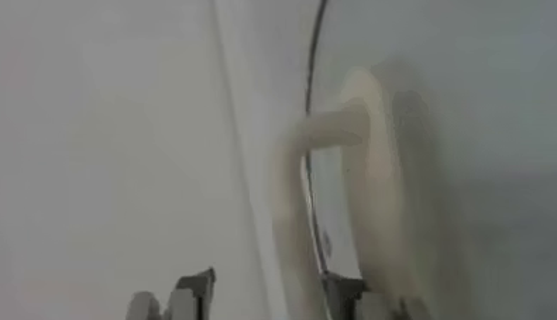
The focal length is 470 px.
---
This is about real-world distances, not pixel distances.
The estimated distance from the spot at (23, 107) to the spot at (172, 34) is 20.0 cm.
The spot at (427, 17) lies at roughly 20.4 cm from the camera.
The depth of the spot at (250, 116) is 52.1 cm.
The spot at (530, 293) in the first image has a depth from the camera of 18.3 cm.
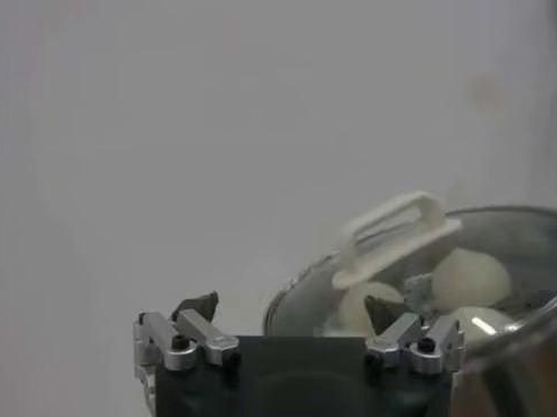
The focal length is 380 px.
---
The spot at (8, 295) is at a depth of 58.1 cm.
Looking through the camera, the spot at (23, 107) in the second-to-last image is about 51.9 cm away.
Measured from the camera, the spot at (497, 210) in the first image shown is 18.9 cm away.
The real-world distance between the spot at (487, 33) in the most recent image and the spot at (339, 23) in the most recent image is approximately 36.0 cm.
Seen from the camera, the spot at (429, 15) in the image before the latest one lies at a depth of 20.3 cm.
